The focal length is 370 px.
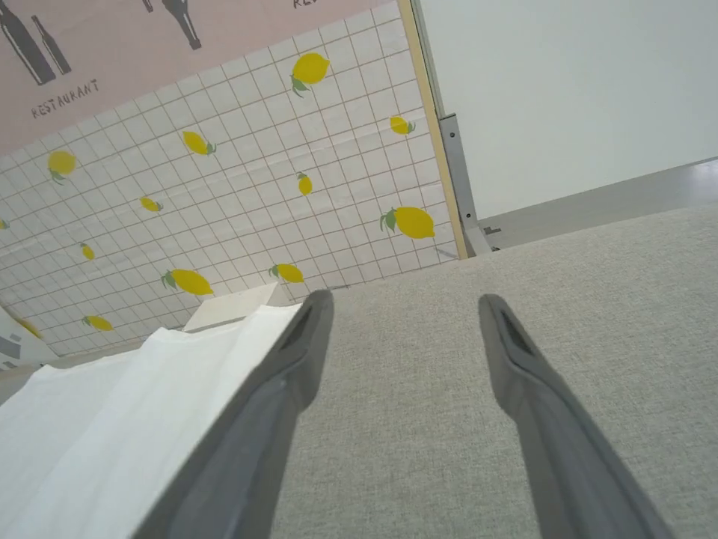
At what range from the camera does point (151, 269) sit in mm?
981

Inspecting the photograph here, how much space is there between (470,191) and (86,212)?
37.37 inches

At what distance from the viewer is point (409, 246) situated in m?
0.87

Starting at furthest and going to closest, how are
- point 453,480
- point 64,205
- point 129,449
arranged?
point 64,205, point 129,449, point 453,480

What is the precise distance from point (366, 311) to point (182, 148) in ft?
2.21

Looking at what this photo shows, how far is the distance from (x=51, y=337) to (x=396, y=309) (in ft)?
4.20

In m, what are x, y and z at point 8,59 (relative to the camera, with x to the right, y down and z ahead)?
(-0.689, -0.413, 0.742)

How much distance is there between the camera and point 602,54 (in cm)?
77.9

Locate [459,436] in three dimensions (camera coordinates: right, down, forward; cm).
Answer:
(5.3, 8.9, 19.1)

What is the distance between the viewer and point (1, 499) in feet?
0.90

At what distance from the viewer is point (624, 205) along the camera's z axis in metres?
0.95

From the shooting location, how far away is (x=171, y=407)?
29.7 centimetres

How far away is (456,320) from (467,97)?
76.3 centimetres

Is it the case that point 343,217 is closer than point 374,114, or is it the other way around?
point 374,114

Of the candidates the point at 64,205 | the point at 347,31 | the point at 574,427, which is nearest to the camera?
the point at 574,427

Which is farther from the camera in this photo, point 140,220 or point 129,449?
point 140,220

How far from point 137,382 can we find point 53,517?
0.13 m

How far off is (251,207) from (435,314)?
669 mm

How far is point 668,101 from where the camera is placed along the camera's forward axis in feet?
2.65

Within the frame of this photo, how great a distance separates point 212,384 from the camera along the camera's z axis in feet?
1.00

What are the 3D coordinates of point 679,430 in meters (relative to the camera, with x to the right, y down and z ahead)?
(0.147, 0.074, 0.154)

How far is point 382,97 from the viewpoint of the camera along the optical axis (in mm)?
706

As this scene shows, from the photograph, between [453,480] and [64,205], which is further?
[64,205]
